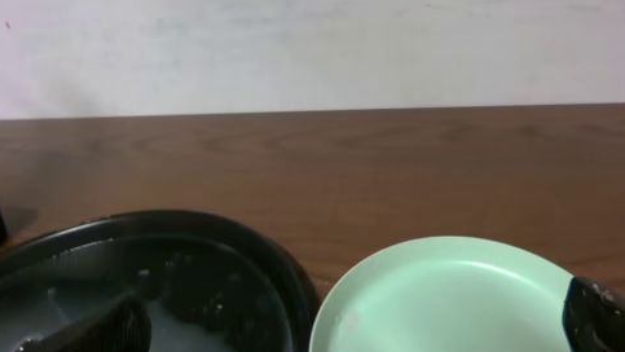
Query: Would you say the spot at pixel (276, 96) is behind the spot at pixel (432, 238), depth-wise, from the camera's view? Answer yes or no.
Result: yes
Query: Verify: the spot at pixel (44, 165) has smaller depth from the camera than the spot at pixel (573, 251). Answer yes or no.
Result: no
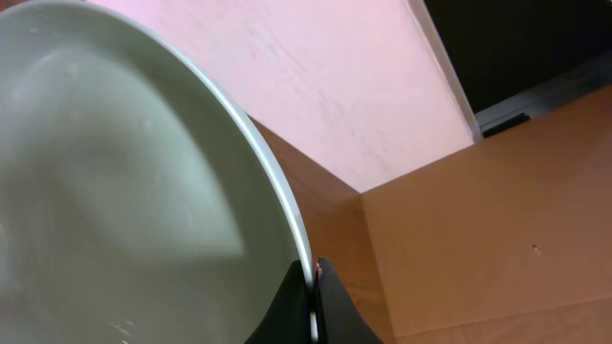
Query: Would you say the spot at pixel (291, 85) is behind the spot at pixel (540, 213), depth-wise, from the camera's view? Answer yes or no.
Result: no
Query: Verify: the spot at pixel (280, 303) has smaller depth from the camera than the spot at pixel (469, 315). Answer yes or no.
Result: yes
